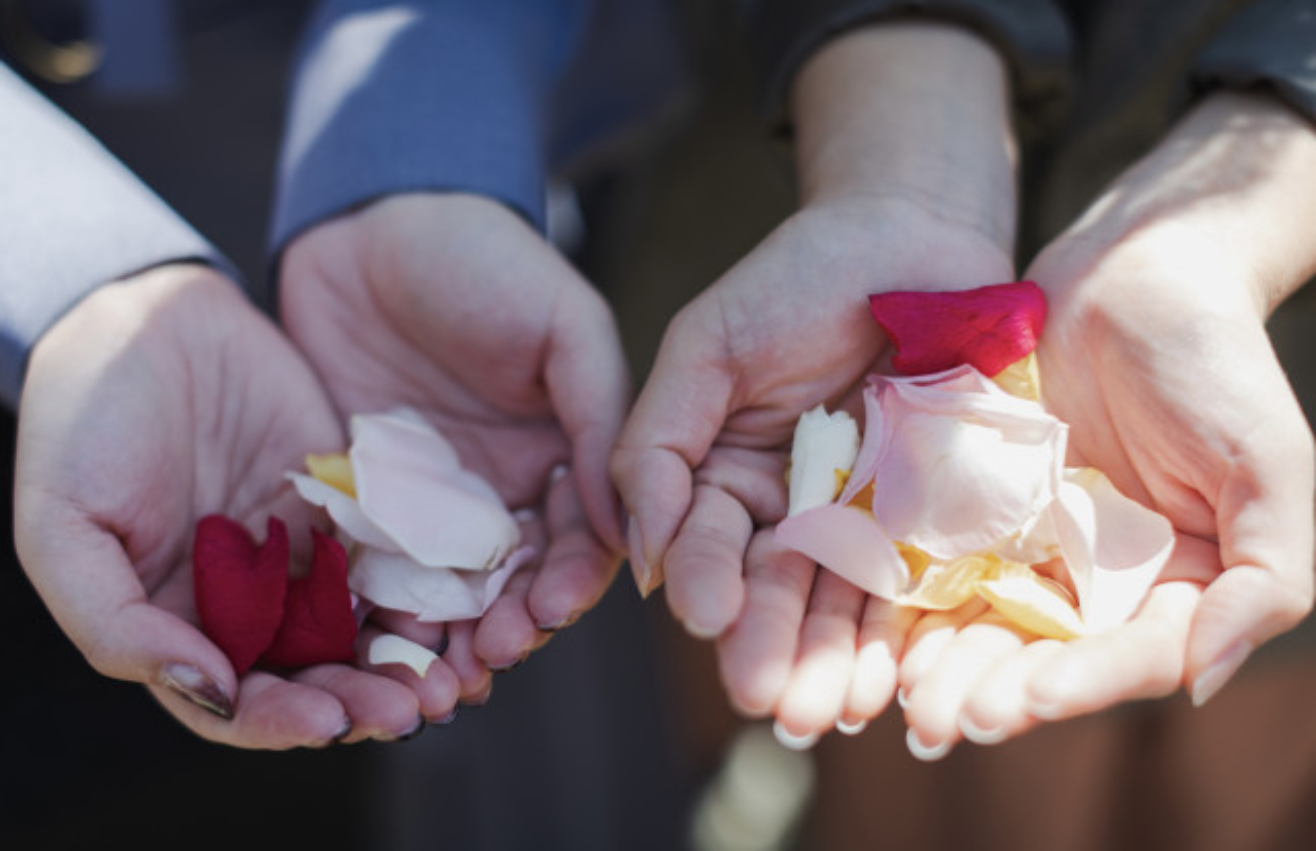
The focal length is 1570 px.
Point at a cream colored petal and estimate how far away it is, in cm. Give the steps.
Position in the image: (430, 584)
Endpoints: (348, 582), (502, 586)
Apparent size = √((502 − 348)² + (586 − 582)²) = 154 px
True size ≈ 4.0 cm
Distance from the camera = focal length × true size / apparent size = 1570 × 4.0 / 154 = 40.8 cm
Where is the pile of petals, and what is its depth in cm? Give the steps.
Position in the image: (969, 479)
Endpoints: (866, 389), (1125, 619)
Apparent size = √((1125 − 866)² + (619 − 389)²) = 346 px
True size ≈ 8.6 cm
Distance from the camera = focal length × true size / apparent size = 1570 × 8.6 / 346 = 39.0 cm
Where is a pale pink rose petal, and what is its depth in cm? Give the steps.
Position in the image: (963, 465)
Endpoints: (874, 477), (1064, 451)
Apparent size = √((1064 − 874)² + (477 − 451)²) = 192 px
True size ≈ 4.8 cm
Distance from the camera = focal length × true size / apparent size = 1570 × 4.8 / 192 = 39.2 cm
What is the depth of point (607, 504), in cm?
41.8
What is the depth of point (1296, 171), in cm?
42.2
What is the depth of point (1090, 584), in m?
0.374
